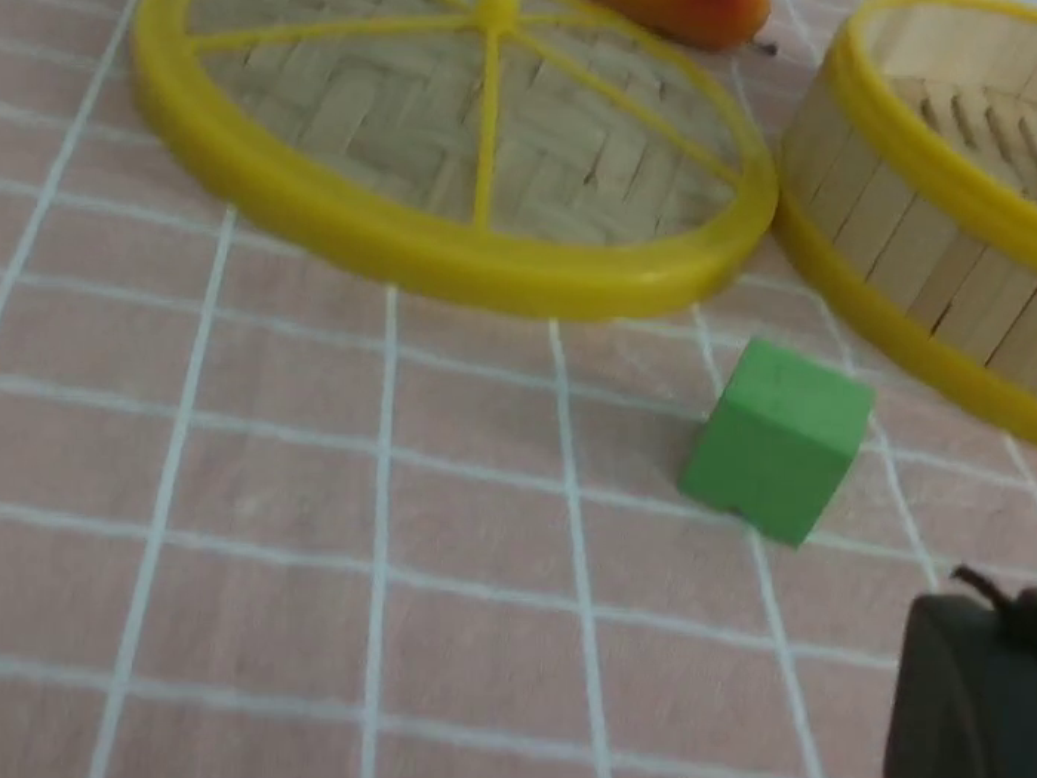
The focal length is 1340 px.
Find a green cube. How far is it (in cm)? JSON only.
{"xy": [775, 439], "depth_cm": 32.8}
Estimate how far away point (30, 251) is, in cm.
34.6
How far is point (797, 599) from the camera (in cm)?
32.6
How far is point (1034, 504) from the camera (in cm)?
38.6
